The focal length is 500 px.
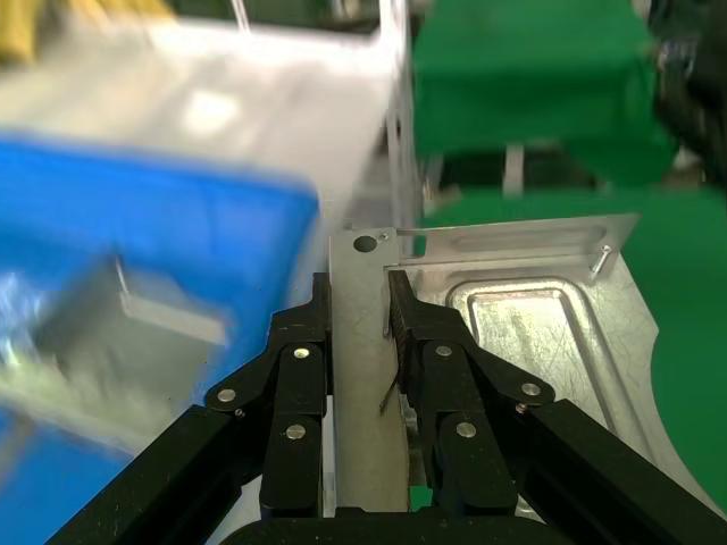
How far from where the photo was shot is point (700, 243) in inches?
27.05

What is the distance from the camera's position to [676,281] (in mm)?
642

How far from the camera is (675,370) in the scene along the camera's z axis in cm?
54.7

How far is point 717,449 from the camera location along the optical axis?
48.0 centimetres

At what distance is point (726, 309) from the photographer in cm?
60.2

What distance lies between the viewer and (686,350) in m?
0.565

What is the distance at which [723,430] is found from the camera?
494 mm
